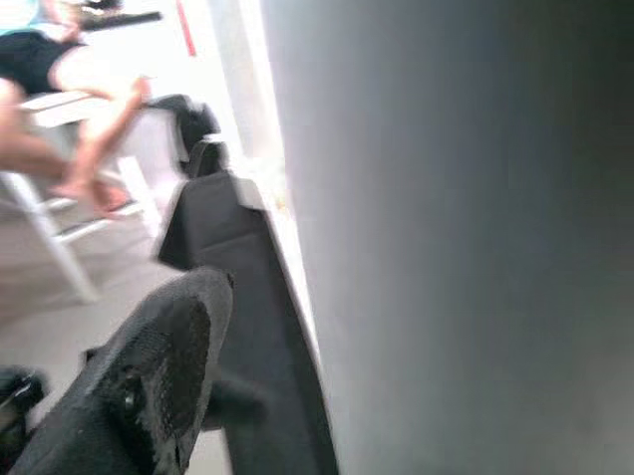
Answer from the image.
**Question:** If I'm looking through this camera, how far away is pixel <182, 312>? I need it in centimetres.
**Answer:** 7.7cm

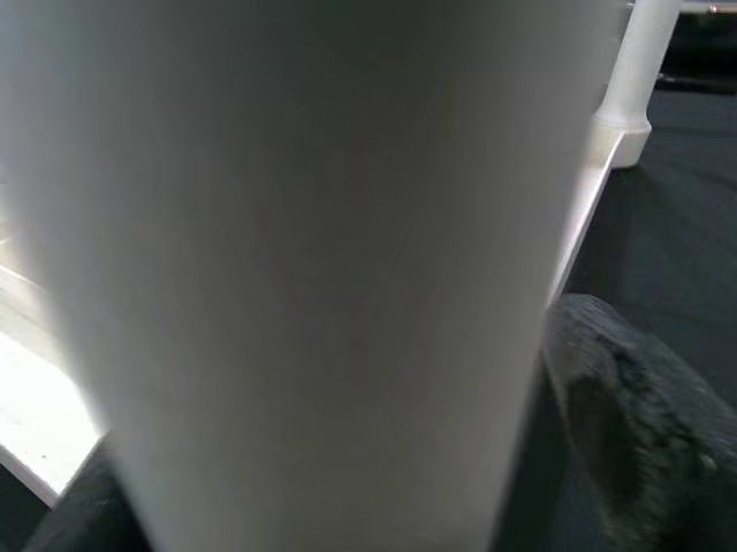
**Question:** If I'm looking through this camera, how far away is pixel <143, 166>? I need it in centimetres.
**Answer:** 8.2cm

